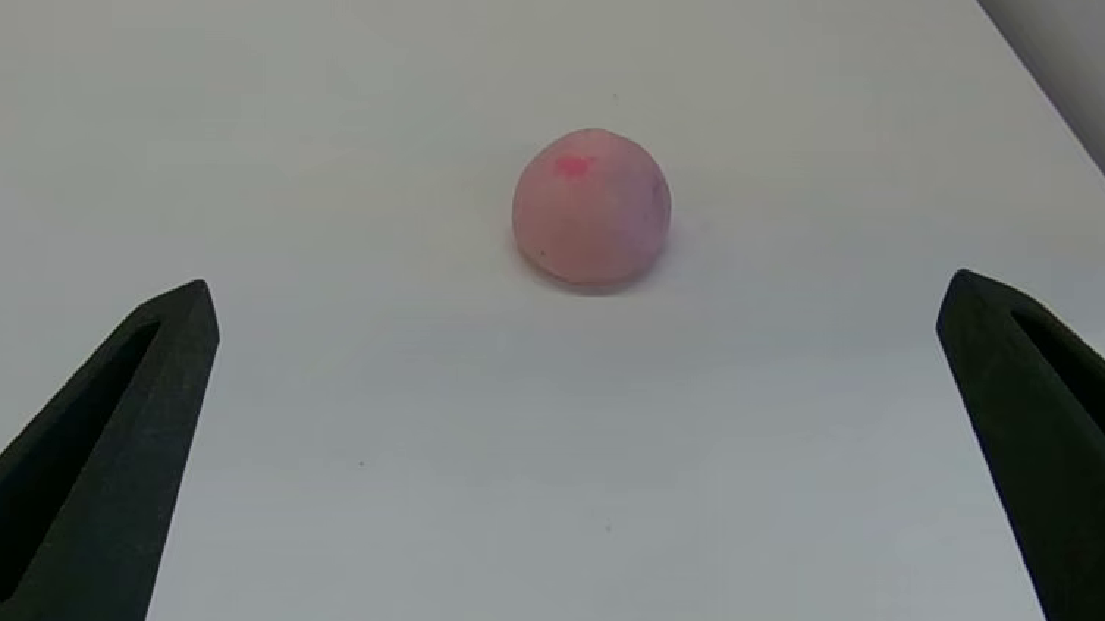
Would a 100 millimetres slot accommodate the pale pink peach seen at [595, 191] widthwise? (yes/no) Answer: Yes.
